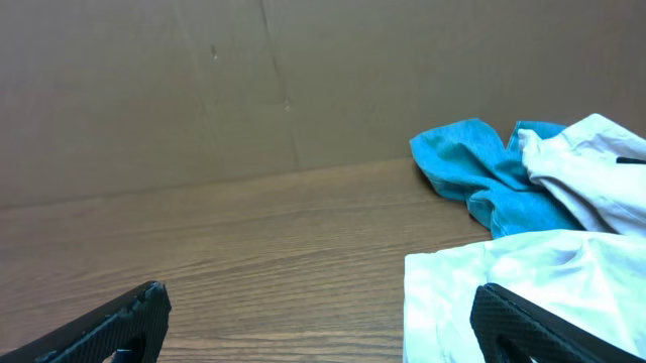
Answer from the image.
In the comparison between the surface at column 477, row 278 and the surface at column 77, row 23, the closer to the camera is the surface at column 477, row 278.
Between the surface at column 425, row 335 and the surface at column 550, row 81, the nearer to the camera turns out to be the surface at column 425, row 335.
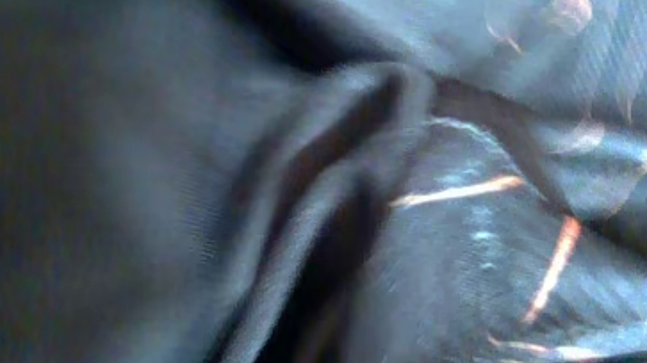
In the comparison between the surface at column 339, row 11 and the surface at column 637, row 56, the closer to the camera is the surface at column 339, row 11.
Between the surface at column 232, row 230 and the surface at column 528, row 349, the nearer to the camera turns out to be the surface at column 232, row 230.
